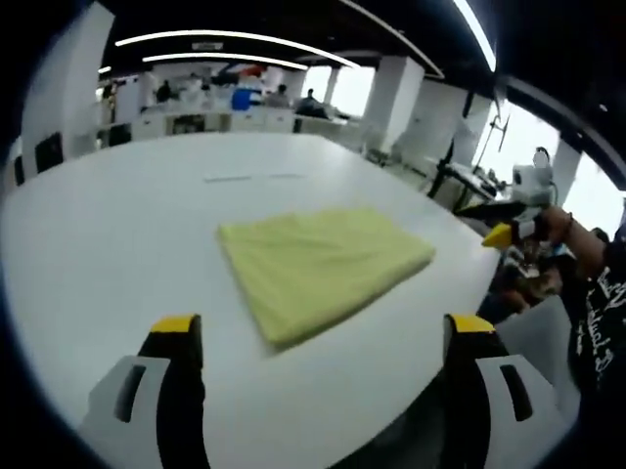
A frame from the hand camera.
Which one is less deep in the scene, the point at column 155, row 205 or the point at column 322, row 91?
The point at column 155, row 205

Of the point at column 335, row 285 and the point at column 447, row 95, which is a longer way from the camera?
The point at column 447, row 95

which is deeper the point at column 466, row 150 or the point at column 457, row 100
The point at column 457, row 100

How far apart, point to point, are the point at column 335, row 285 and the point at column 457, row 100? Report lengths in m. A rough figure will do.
5.17 m

